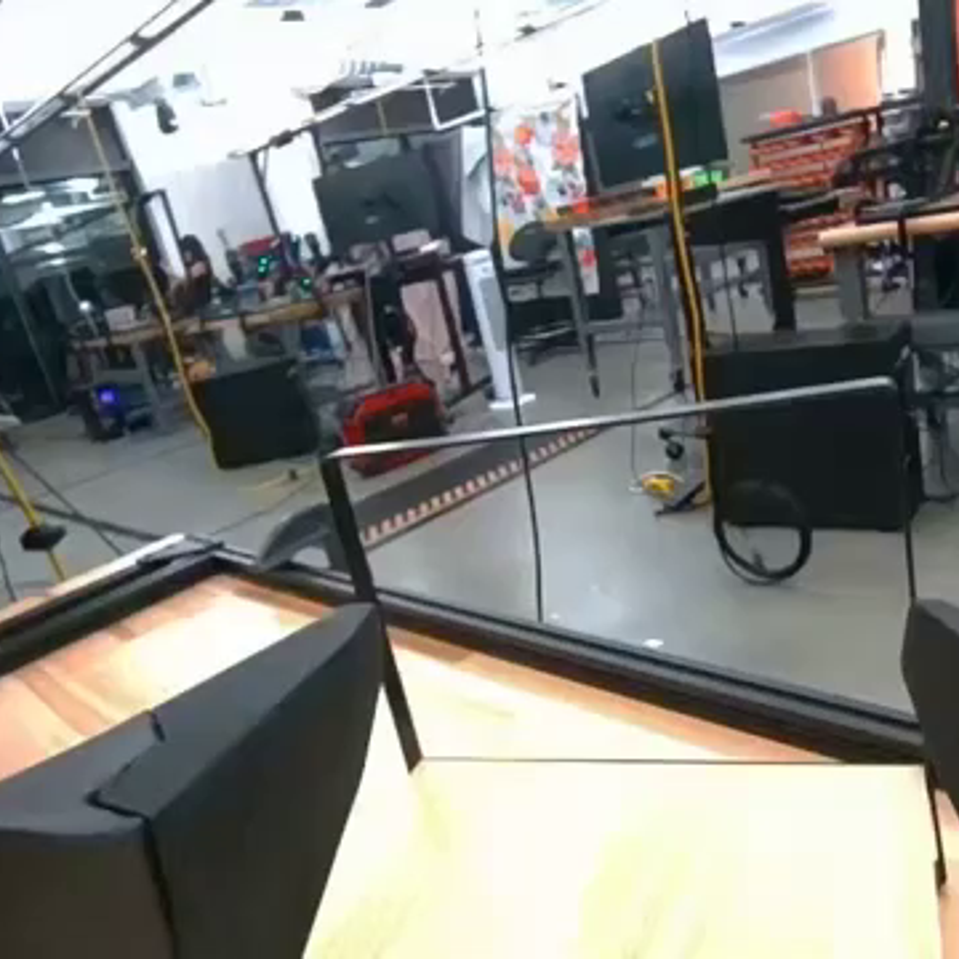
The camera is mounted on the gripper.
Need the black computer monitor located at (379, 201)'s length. From one end to the other, the black computer monitor located at (379, 201) is roughly 0.590 m.
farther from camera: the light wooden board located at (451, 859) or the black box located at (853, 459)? Of the light wooden board located at (451, 859) and the black box located at (853, 459), the camera is farther from the black box.
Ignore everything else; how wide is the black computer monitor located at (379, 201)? The black computer monitor located at (379, 201) is roughly 0.372 m across.
